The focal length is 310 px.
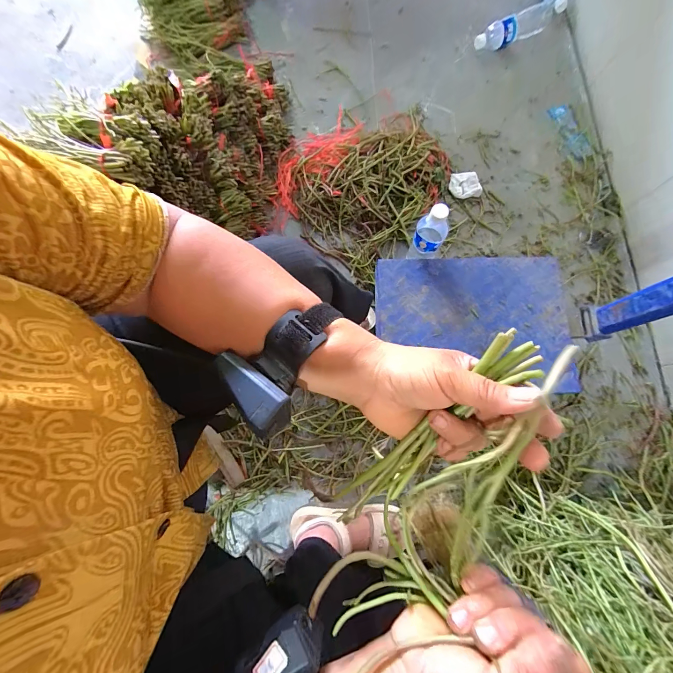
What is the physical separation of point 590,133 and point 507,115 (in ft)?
0.86

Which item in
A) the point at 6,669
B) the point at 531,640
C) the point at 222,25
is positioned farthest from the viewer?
the point at 222,25

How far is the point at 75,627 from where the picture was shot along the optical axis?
14.2 cm

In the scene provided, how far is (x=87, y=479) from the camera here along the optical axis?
0.16m

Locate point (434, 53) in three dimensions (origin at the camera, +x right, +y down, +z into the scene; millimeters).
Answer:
(309, -890, 988)

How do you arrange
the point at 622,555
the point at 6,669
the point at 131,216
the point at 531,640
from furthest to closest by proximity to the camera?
the point at 622,555
the point at 131,216
the point at 531,640
the point at 6,669

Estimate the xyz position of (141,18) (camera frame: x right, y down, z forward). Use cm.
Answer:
(-63.3, -103.0, 101.7)

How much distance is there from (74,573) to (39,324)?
0.12 m

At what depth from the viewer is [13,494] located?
0.442 ft

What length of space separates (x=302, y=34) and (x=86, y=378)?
1.24 meters

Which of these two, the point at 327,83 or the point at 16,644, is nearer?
the point at 16,644

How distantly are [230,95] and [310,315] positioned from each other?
29.69 inches

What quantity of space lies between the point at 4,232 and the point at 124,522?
0.16m

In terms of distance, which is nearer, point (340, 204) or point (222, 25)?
point (340, 204)

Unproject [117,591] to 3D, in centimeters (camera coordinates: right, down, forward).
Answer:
(-11.3, 13.1, 16.2)

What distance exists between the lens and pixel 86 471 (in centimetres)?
15.8

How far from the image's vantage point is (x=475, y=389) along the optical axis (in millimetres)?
198

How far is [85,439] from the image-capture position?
0.16 m

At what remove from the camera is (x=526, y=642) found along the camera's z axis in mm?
177

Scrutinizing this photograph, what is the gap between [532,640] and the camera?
176 mm

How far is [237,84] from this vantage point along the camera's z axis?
753 mm

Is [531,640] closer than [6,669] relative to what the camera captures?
No

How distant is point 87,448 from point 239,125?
0.81 m
